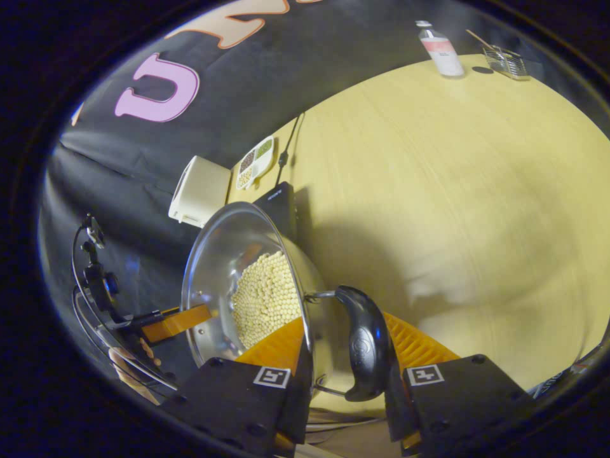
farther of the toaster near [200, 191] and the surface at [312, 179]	The toaster near [200, 191]
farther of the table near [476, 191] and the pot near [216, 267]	The pot
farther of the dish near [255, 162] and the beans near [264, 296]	The dish
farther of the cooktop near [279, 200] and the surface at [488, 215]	The cooktop near [279, 200]
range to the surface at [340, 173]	33.2 cm
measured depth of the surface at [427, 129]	24.2 cm
